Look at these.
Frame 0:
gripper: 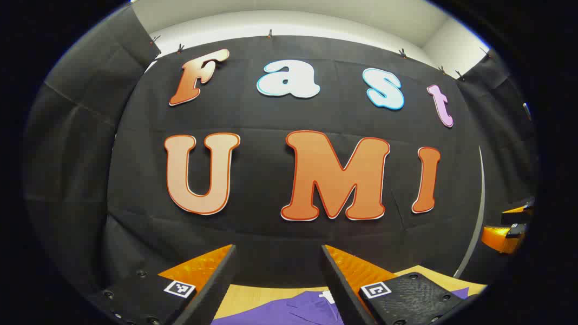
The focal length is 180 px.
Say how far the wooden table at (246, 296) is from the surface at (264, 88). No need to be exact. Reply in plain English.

approx 94 cm

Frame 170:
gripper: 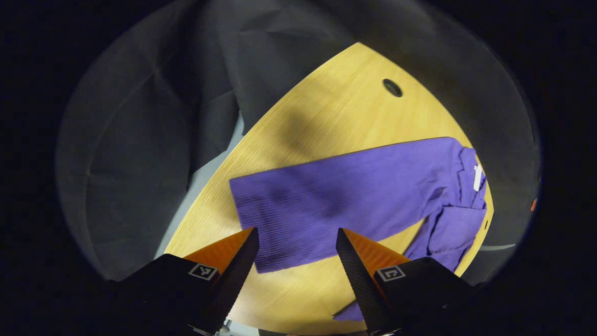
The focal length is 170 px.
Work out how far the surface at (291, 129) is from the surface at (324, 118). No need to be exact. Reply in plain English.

Looks like 5 cm.

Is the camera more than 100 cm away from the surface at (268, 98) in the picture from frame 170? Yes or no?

No

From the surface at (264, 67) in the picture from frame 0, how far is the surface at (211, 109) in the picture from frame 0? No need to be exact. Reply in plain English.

About 30 cm, straight-line.

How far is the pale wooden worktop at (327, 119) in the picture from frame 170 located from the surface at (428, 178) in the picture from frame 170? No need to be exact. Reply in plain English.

Roughly 23 cm in a straight line.

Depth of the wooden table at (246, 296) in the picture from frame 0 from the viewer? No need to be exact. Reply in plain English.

The depth is 47 cm.

